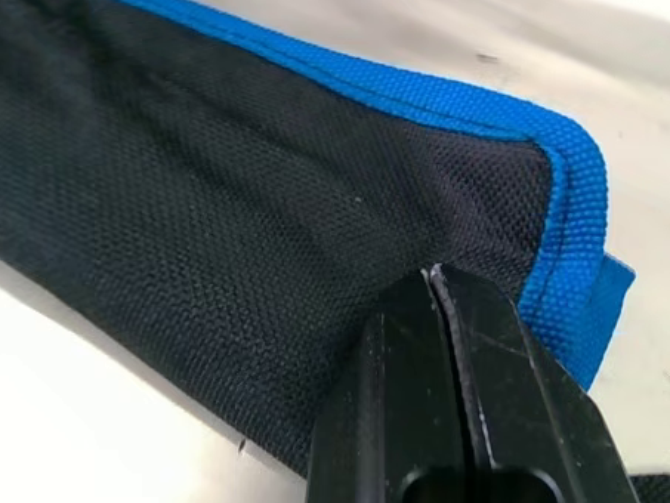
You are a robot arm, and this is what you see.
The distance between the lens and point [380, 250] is 0.10 m.
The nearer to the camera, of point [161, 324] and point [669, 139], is point [161, 324].
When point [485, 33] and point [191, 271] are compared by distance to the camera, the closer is point [191, 271].
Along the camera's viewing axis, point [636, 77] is 0.20 m out.
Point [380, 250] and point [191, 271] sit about 0.03 m from each other.
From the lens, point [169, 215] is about 0.10 m away.
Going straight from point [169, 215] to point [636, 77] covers 0.18 m.
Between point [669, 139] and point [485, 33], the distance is 0.07 m.
